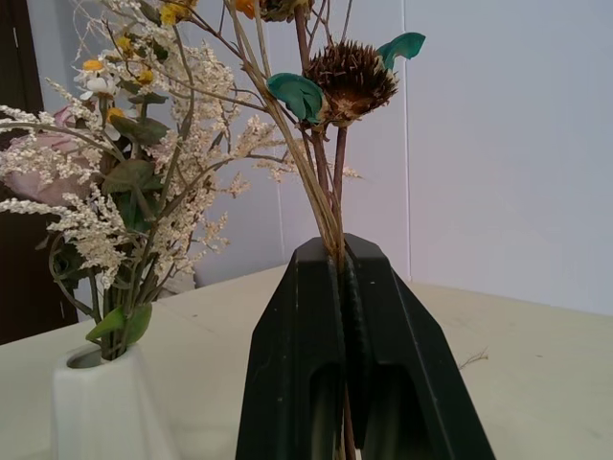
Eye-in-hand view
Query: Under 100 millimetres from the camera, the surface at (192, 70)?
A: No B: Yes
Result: A
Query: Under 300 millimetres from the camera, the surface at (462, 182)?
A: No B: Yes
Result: A
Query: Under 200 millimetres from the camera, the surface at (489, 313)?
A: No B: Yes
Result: A
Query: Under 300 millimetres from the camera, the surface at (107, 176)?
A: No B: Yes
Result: B
